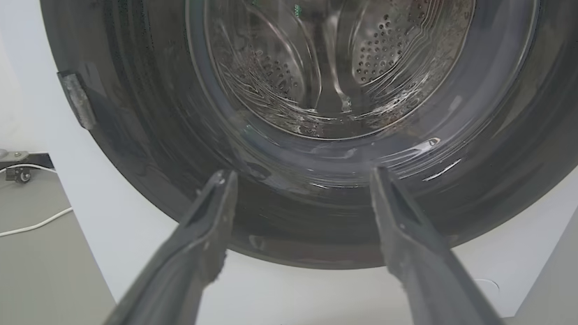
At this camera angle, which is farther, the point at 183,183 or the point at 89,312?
the point at 89,312

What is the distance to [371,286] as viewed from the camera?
0.477 metres

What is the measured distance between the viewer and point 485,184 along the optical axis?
0.342 metres

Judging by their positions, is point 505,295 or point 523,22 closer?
point 523,22

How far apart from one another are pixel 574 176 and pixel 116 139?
496mm

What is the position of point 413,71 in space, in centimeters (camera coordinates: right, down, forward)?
(13.9, -10.2, 37.4)

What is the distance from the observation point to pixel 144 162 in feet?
1.043

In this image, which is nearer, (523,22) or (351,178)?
(523,22)

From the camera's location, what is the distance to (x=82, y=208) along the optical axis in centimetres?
38.5

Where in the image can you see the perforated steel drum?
(383, 49)

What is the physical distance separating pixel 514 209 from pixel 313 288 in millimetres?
270

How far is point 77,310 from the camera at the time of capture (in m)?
0.641

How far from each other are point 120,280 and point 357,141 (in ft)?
1.139

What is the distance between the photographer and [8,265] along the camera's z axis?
0.741 m

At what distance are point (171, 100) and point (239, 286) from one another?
10.62 inches

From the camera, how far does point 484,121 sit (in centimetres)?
33.7

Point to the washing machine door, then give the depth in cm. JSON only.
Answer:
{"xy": [571, 126], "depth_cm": 29.9}

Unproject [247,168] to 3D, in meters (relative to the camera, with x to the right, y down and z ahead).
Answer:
(-0.042, 0.006, 0.356)

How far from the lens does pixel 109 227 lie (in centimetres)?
39.9
